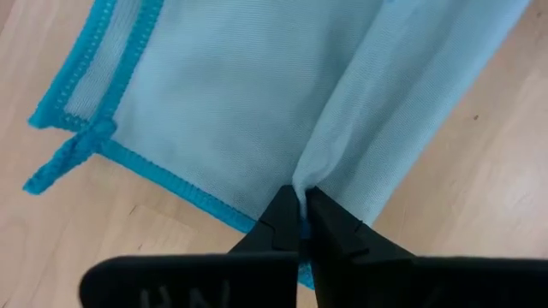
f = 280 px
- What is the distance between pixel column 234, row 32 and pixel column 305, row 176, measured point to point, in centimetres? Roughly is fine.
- The distance of pixel column 234, row 32 from pixel column 305, row 176 is about 6 cm.
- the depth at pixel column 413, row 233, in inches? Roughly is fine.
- Pixel column 413, row 233 appears at a camera distance of 5 in.
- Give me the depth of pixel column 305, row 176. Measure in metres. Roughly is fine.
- The estimated depth of pixel column 305, row 176 from the camera is 0.11 m.
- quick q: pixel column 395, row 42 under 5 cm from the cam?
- no
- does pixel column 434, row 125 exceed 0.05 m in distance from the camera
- yes
